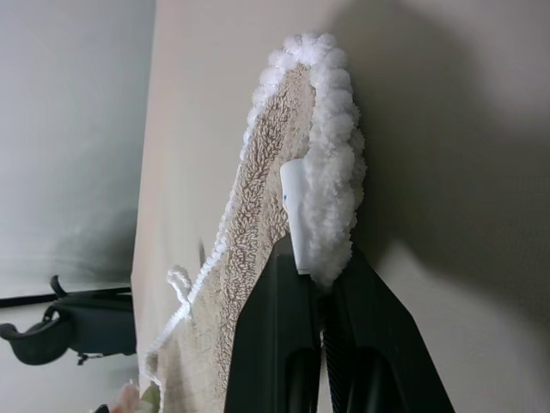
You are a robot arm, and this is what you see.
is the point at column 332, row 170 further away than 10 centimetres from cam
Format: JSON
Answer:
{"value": false}
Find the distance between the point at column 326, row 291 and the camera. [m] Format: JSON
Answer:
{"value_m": 0.069}
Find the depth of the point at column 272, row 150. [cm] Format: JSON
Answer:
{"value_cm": 12.6}
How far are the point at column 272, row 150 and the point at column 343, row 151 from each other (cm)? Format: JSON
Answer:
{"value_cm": 5.6}
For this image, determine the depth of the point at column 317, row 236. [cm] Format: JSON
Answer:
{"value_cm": 6.8}
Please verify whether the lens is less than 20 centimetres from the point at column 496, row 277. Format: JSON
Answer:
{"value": true}
